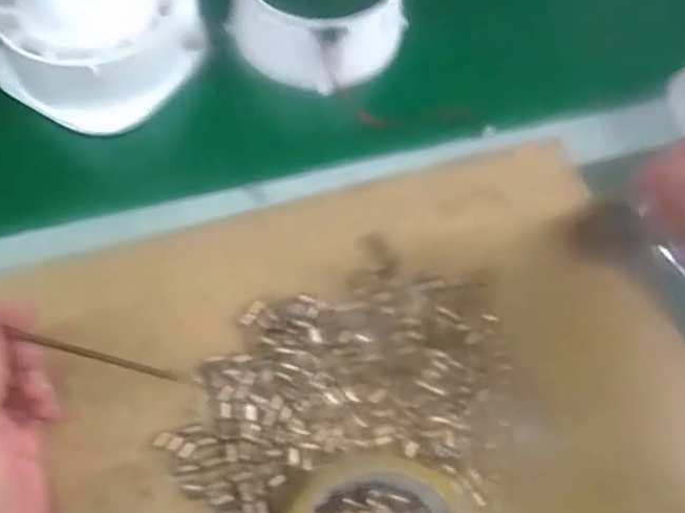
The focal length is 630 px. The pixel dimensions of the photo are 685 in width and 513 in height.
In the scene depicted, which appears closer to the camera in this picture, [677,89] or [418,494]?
[418,494]

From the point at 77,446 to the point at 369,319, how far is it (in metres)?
0.175

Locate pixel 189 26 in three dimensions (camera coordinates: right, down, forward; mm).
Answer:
(-111, -162, 458)

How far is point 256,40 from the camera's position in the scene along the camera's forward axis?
0.466m

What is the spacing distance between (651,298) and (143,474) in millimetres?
308

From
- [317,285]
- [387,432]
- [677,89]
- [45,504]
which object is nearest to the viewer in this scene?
[45,504]

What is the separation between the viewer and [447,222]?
41.3 centimetres

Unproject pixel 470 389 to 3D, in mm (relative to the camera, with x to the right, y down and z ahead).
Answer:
(69, 74, 354)

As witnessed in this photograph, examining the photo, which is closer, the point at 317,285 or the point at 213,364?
the point at 213,364

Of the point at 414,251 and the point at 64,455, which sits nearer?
the point at 64,455

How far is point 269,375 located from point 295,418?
2.8 cm

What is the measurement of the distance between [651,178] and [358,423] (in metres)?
0.197

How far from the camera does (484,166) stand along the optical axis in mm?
435

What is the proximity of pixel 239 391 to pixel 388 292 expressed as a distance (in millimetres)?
105

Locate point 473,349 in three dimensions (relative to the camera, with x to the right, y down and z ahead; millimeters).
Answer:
(72, 54, 364)

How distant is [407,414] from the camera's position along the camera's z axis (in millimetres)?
342

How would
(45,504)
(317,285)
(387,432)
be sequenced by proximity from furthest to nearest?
(317,285) > (387,432) > (45,504)

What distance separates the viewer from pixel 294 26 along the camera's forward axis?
443 millimetres

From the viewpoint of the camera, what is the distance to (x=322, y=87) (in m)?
0.466

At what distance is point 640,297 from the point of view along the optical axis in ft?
1.309

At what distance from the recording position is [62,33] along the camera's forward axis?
41.6 cm

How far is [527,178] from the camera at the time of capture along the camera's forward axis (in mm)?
429

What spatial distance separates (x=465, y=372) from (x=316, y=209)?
0.138 m
